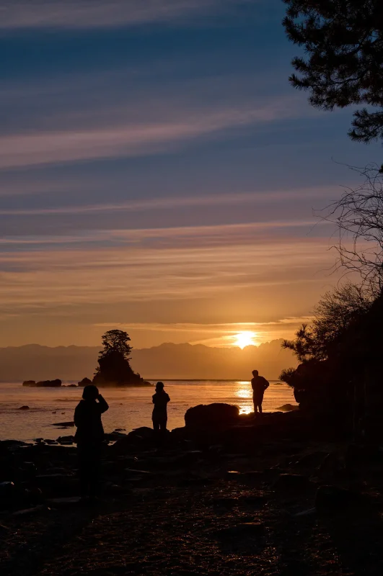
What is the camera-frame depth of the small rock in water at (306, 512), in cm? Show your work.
Edges: (294, 516), (316, 510)
Actual size parallel to the image plane ~ 33.4 cm
Size in the image = sqrt((316 - 294)**2 + (516 - 510)**2) = 23 px
Focal length ~ 630 px
Depth = focal length * actual size / size in the image = 630 * 33.4 / 23 = 914.9 cm
